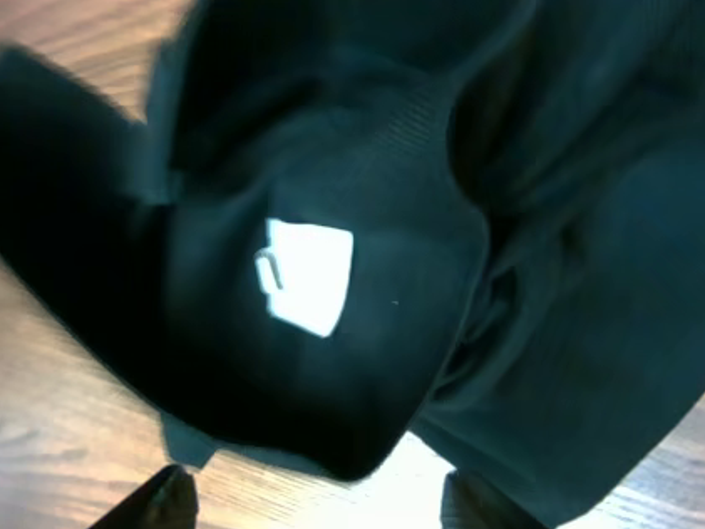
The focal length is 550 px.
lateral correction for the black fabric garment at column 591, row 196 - Right 86 millimeters.
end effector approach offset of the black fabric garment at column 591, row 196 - 96 millimeters.
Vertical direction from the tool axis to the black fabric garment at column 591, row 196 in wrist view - Up.
